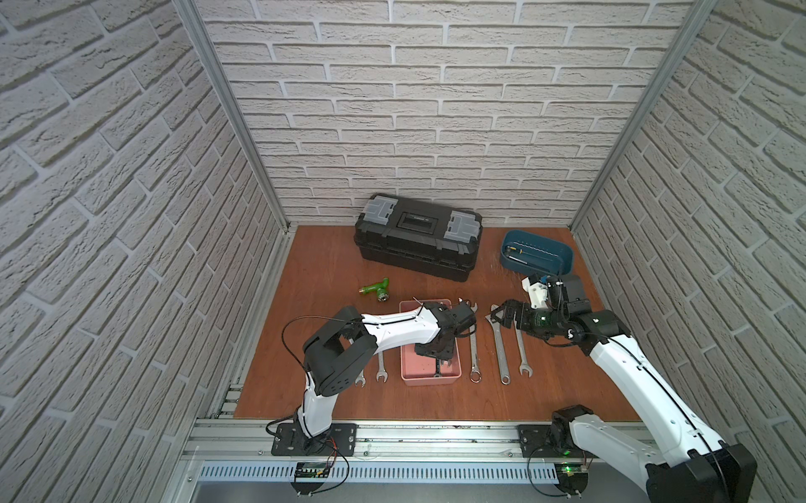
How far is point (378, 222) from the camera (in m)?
0.995
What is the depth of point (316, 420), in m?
0.600
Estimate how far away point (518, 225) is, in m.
1.267
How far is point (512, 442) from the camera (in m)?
0.769
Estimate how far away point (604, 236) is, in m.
1.079
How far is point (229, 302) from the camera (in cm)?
90.9
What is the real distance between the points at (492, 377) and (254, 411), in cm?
65.0
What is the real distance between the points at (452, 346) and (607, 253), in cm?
68.3
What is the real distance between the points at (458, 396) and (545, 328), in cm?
32.5
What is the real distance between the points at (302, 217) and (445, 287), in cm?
65.4
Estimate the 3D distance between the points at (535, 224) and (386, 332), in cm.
96.1
